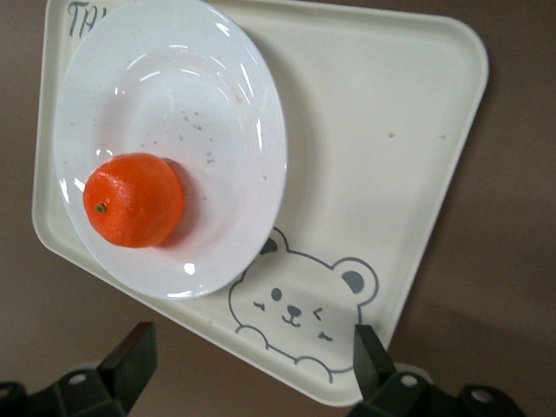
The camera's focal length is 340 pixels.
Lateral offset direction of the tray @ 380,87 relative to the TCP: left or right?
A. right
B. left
A
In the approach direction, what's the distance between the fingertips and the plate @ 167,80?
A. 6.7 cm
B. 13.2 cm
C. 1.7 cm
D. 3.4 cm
B
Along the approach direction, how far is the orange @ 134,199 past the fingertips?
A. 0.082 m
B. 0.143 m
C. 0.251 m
A
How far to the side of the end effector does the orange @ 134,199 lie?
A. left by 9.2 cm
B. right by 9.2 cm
A
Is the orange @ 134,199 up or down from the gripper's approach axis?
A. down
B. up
B
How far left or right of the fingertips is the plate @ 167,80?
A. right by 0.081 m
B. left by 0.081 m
B
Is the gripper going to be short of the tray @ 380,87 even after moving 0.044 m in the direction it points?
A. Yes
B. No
A
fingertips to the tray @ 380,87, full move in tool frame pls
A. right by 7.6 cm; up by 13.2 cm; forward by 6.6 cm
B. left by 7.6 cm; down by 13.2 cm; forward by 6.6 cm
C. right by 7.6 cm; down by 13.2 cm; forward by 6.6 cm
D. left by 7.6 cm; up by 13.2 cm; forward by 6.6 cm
A
